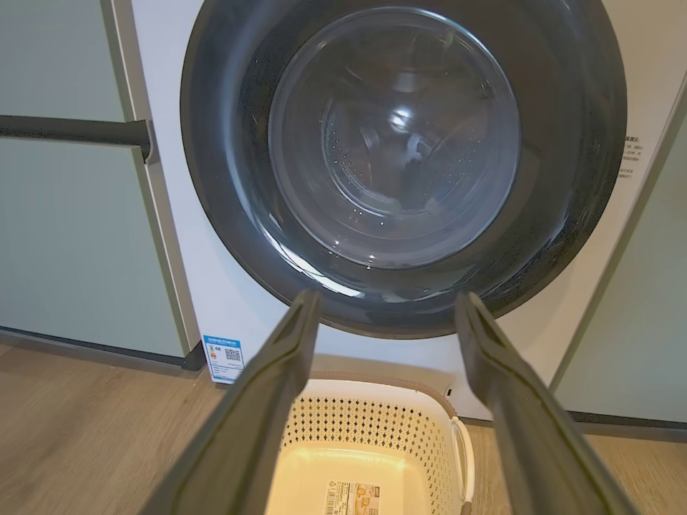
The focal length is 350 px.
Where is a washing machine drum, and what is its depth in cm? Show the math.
Location: (403, 127)
Edges: (189, 168), (617, 168)
Size in the image = 617 - 189 = 428 px
Actual size ~ 47.5 cm
Depth = focal length * actual size / size in the image = 350 * 47.5 / 428 = 38.8 cm
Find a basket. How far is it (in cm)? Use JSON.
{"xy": [375, 451], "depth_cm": 58.5}
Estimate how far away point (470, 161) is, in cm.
41.6
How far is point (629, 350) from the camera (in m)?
0.525
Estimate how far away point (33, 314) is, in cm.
63.6
